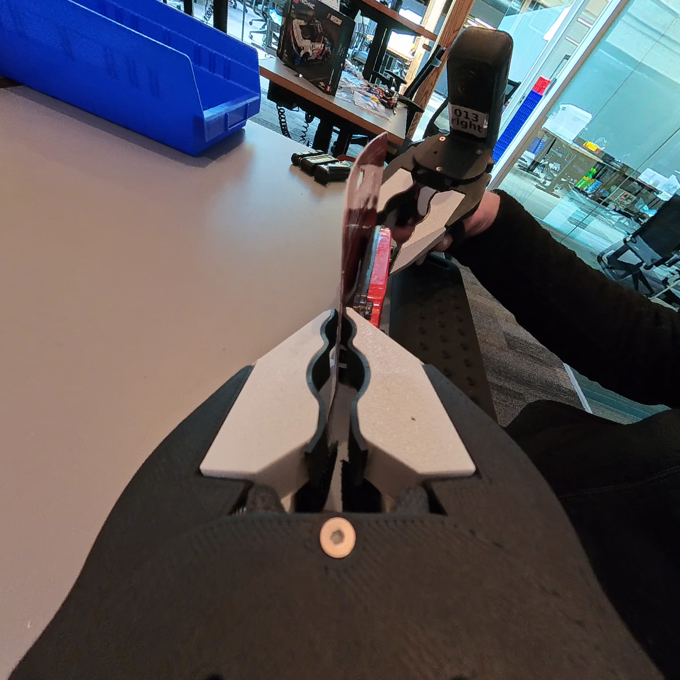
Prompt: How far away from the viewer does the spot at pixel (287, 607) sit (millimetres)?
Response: The camera is 42 mm from the spot at pixel (287, 607).

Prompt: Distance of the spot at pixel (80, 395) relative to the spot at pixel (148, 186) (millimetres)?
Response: ~251 mm

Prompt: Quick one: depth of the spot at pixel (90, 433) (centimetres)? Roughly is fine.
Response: It's roughly 16 cm from the lens.

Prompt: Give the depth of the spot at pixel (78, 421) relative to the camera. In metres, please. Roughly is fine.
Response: 0.16 m.

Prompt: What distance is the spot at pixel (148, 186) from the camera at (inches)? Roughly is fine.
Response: Around 12 in.

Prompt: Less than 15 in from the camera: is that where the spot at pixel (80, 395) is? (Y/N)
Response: Y.

